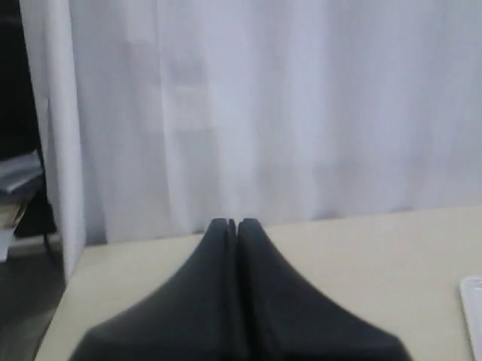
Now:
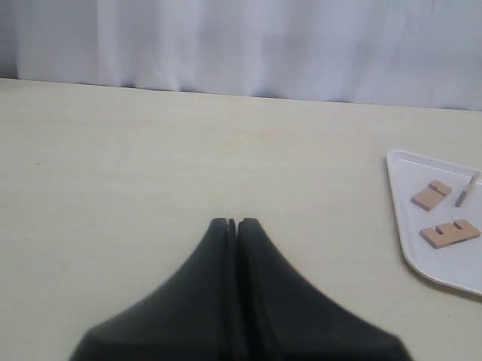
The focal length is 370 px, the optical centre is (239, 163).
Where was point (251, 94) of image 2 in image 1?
[310, 218]
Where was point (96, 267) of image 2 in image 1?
out of view
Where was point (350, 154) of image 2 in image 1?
[421, 285]
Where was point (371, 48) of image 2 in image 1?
[423, 161]
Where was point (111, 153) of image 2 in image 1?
hidden
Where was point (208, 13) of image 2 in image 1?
[260, 164]
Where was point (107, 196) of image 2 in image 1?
out of view
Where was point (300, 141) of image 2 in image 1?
[366, 273]
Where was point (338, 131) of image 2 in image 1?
[404, 252]
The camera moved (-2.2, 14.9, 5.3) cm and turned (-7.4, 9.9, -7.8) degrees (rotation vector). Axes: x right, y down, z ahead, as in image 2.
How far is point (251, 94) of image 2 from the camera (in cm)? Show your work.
In image 1: (310, 218)
Lens distortion: small
Corrected for the turn = (310, 218) rotated by (7.4, -9.9, 7.8) degrees = (240, 174)
Disparity in y = 174 − 94 = 80 px
Pixels from centre = 174 − 163 = 11 px
Depth = (focal length × move down − pixels from centre × move ahead) ÷ disparity = (370 × 14.9 − 11 × 5.3) ÷ 80 = (5513 − 58.3) ÷ 80 = 5454.7 ÷ 80 = 68.2 cm
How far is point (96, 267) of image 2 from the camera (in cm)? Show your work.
In image 1: out of view, so can't triangulate
Estimated depth ≈ 33.1 cm
